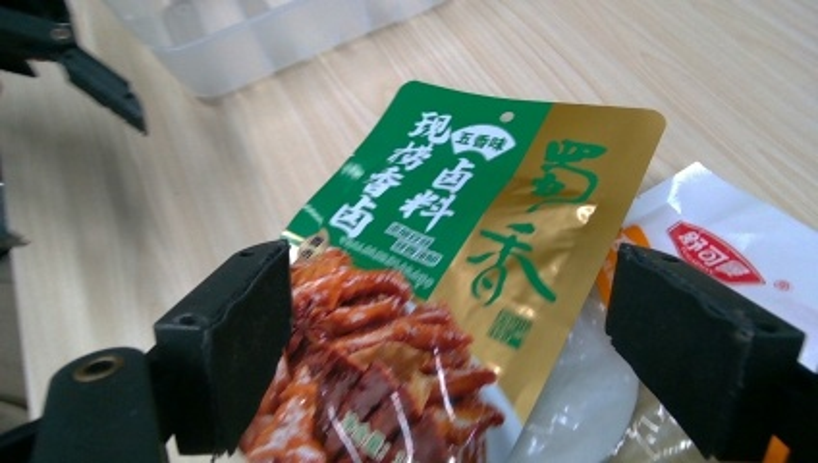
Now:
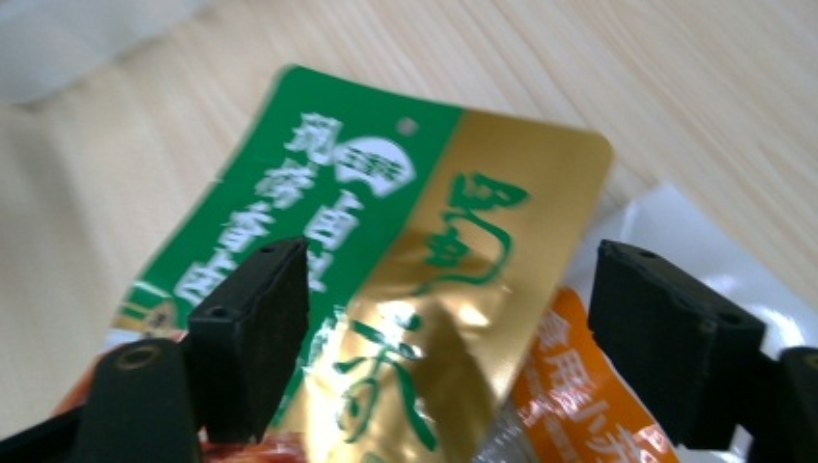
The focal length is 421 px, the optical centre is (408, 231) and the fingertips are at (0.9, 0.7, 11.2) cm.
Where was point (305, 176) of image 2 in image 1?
[428, 151]
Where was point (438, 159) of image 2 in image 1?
[536, 134]
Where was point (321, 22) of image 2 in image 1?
[430, 57]
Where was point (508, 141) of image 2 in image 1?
[589, 120]
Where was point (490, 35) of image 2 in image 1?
[557, 70]
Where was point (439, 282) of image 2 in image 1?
[545, 203]
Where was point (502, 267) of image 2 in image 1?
[592, 192]
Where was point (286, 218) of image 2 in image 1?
[416, 176]
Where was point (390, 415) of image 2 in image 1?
[516, 285]
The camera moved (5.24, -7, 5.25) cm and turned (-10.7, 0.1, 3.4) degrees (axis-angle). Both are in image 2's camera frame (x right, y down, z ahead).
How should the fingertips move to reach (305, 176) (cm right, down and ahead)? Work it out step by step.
Same point in image 1: (428, 151)
Lens distortion: small
With the camera's turn undone = (428, 151) rotated by (10.7, -0.1, -3.4) degrees = (421, 64)
Disparity in x = 421 - 305 = 116 px
Pixels from centre = 421 - 408 = 13 px
Depth = (focal length * move right - pixels from centre * move ahead) / disparity = (421 * 5.24 - 13 * 5.25) / 116 = (2206.04 - 68.25) / 116 = 2137.79 / 116 = 18.4 cm
Right of the camera = (x - centre x) * depth / focal length = (305 - 408) * 18.4 / 421 = -4.5 cm
Down from the camera = (y - centre y) * depth / focal length = (176 - 231) * 18.4 / 421 = -2.4 cm
Offset = (right, down, depth) - fingertips = (-4.5, -2.4, 18.4) - (0.9, 0.7, 11.2) = (-5.4, -3.1, 7.2) cm
Would closing now pinch that exact spot? no
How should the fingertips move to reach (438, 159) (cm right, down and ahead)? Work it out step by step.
Same point in image 1: (536, 134)
Lens distortion: small
With the camera's turn undone = (536, 134) rotated by (10.7, -0.1, -3.4) degrees = (535, 38)
Disparity in y = 38 - 159 = -121 px
Pixels from centre = 38 - 231 = -193 px
Depth = (focal length * move down - pixels from centre * move ahead) / disparity = (421 * (-7) - (-193) * 5.25) / (-121) = (-2947 - (-1013.25)) / (-121) = -1933.75 / (-121) = 16.0 cm
Right of the camera = (x - centre x) * depth / focal length = (438 - 408) * 16.0 / 421 = 1.1 cm
Down from the camera = (y - centre y) * depth / focal length = (159 - 231) * 16.0 / 421 = -2.7 cm
Offset = (right, down, depth) - fingertips = (1.1, -2.7, 16.0) - (0.9, 0.7, 11.2) = (0.2, -3.4, 4.8) cm
Would closing now pinch that exact spot? no
